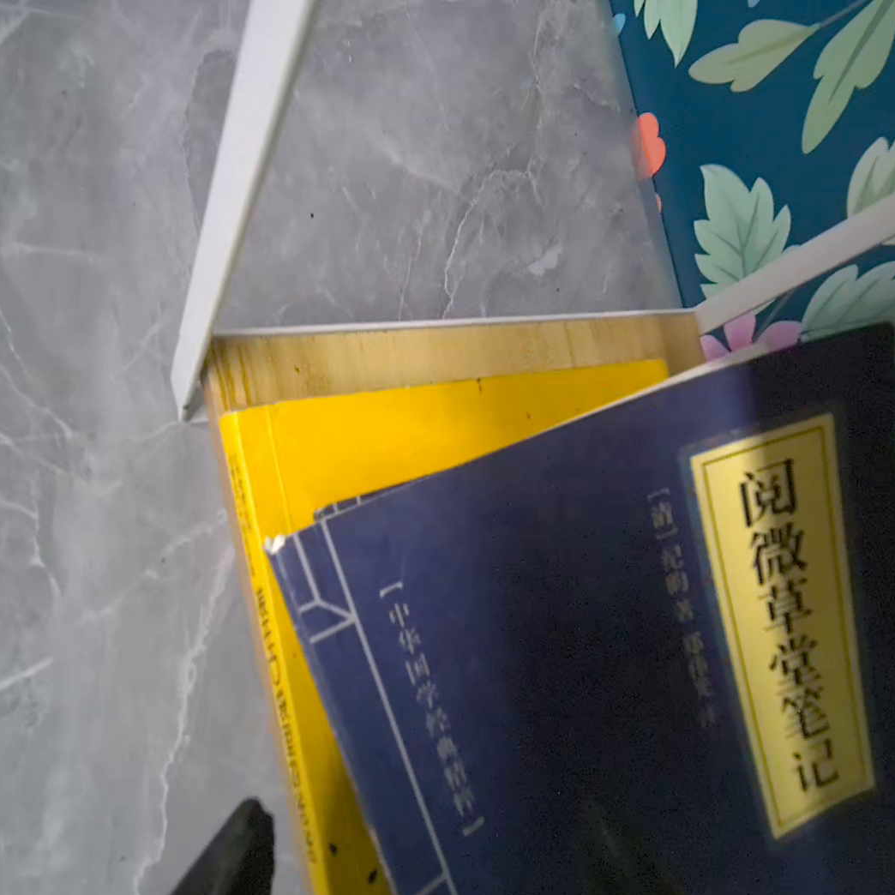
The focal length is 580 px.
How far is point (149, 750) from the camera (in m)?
0.156
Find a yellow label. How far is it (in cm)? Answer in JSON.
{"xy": [768, 480], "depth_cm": 13.0}
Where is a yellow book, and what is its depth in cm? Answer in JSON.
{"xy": [316, 452], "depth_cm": 13.7}
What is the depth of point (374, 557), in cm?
10.8
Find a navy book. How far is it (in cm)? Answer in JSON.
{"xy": [608, 623], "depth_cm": 12.3}
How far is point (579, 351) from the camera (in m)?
0.204
